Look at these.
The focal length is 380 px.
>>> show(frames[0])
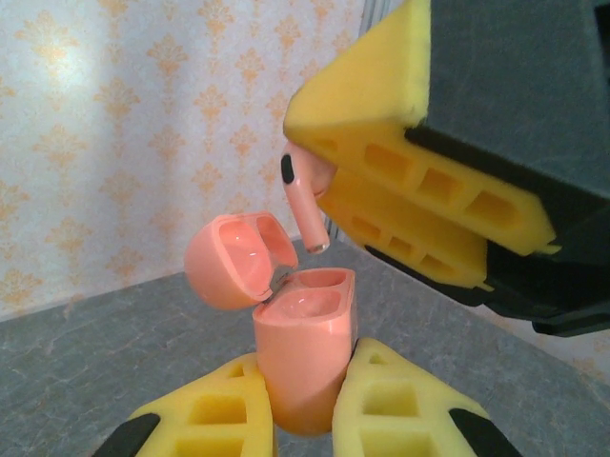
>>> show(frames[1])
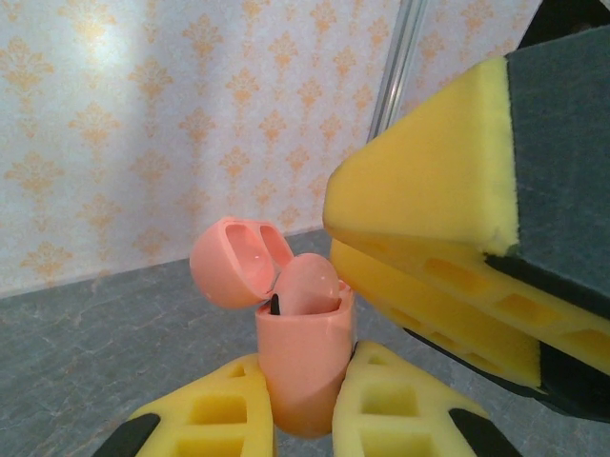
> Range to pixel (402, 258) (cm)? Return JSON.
{"answer_cm": 6.9}
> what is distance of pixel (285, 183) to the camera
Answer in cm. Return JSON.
{"answer_cm": 73.7}
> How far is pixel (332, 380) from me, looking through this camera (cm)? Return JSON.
{"answer_cm": 7.5}
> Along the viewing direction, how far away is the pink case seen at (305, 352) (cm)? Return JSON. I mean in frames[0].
{"answer_cm": 7.2}
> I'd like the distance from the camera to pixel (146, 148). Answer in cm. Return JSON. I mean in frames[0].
{"answer_cm": 54.9}
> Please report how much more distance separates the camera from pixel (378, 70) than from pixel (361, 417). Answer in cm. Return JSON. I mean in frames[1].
{"answer_cm": 70.3}
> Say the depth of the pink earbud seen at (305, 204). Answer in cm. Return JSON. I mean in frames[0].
{"answer_cm": 8.4}
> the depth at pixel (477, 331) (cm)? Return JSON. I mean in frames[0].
{"answer_cm": 62.1}
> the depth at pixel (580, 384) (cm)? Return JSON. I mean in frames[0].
{"answer_cm": 53.8}
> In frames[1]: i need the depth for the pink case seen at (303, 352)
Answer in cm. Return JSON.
{"answer_cm": 7.3}
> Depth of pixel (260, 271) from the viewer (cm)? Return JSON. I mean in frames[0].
{"answer_cm": 8.9}
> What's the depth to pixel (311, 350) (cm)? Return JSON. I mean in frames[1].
{"answer_cm": 7.3}
